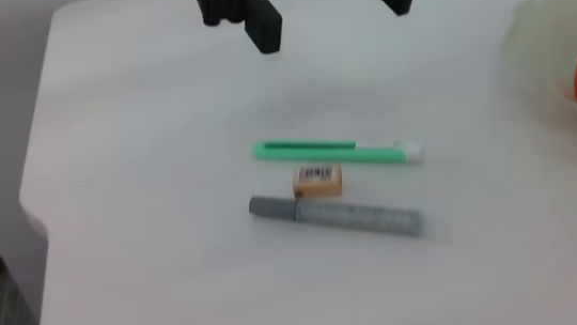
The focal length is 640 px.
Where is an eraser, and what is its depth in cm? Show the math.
Pixel: (317, 176)
Edge pixels: (292, 182), (340, 180)
Apparent span = √((340 − 292)² + (182 − 180)²) = 48 px
Actual span ≈ 3.2 cm
Distance = focal length × actual span / apparent span = 640 × 3.2 / 48 = 42.7 cm
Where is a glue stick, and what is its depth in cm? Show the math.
Pixel: (337, 216)
Edge pixels: (249, 205), (423, 224)
Apparent span = √((423 − 249)² + (224 − 205)²) = 175 px
Actual span ≈ 11.4 cm
Distance = focal length × actual span / apparent span = 640 × 11.4 / 175 = 41.7 cm
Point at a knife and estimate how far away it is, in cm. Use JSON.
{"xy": [337, 149], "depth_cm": 47.2}
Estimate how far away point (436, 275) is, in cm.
36.8
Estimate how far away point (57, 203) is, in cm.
46.1
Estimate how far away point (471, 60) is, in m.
0.57
